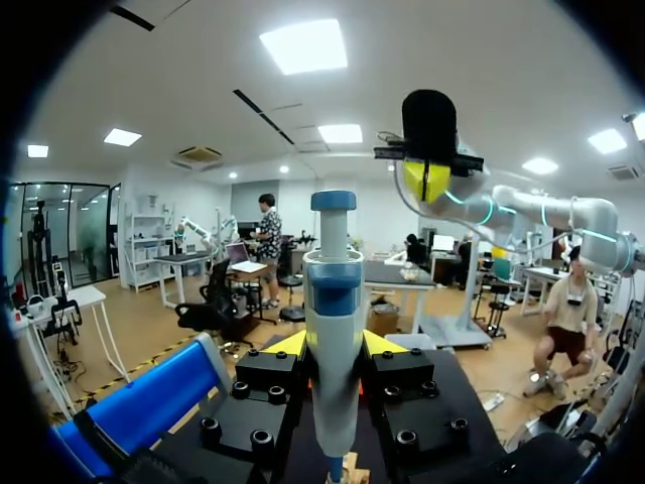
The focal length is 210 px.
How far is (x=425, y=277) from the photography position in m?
1.86

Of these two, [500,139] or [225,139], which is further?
[225,139]

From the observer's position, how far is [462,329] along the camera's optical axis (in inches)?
82.42

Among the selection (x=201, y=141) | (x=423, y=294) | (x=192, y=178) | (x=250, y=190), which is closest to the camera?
(x=423, y=294)

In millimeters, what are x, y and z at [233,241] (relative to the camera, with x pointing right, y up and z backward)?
(-1519, 167, -3013)

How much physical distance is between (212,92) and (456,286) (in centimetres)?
564.9

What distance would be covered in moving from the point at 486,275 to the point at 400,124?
2.27 meters

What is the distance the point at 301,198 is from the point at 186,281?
3556 mm

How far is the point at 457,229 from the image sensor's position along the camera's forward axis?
4.95 meters

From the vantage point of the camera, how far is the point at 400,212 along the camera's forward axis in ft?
16.86

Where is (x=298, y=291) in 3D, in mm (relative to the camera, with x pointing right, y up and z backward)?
(-624, -719, -3829)

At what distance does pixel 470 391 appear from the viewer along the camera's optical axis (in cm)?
41.2

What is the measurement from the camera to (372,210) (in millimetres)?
5236

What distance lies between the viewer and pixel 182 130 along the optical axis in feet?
6.91

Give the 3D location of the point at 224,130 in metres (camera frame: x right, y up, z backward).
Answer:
(-1.577, 1.767, -2.441)

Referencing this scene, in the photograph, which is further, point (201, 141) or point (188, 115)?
point (201, 141)

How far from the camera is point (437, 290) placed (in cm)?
415.4

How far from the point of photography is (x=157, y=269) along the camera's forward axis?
3.38m

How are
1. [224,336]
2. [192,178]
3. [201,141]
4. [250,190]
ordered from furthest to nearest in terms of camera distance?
[250,190] > [192,178] > [201,141] > [224,336]

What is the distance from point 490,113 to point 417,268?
83.59 inches

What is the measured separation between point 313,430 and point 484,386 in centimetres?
172.6

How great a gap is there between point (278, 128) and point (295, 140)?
530mm

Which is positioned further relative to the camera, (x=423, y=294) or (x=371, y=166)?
(x=371, y=166)
